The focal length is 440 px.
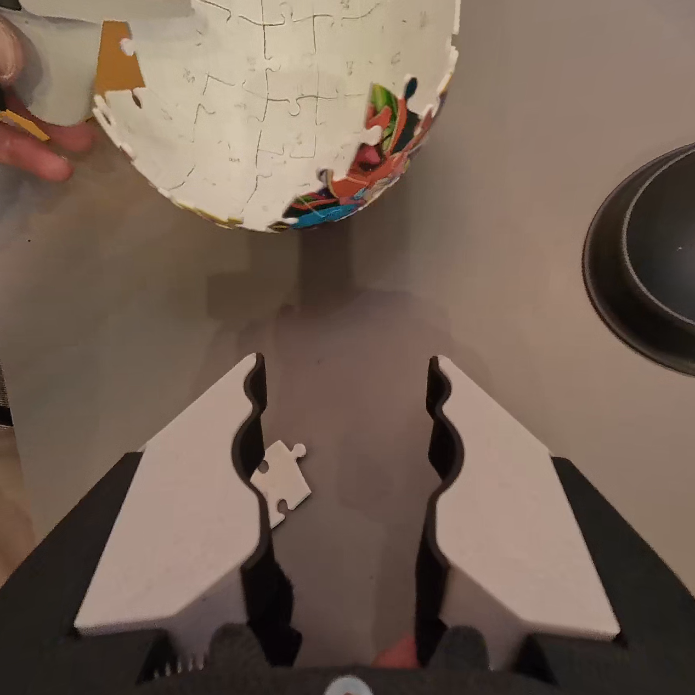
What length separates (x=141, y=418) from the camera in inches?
8.38

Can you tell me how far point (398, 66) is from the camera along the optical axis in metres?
0.179

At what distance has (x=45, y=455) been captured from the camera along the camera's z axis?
0.736 ft

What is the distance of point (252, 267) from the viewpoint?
0.224 meters

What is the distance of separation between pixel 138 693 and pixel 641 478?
151 millimetres

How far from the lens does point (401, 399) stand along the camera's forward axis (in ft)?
0.572

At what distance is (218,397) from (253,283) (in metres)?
0.120

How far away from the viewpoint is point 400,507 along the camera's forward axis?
0.159m

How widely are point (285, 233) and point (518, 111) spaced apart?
4.54 inches

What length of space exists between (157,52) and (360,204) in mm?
102

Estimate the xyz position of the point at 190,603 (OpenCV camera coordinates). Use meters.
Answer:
(-0.023, 0.037, 0.059)

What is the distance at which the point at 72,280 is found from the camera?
0.264 m

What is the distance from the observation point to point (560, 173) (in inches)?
7.40

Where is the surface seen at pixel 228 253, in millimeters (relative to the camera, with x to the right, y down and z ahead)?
(-61, -46, 233)

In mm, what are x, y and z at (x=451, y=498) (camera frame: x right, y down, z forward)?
(19, 28, 79)

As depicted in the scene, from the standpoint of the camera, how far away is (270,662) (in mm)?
152

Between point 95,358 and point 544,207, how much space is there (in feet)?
0.750
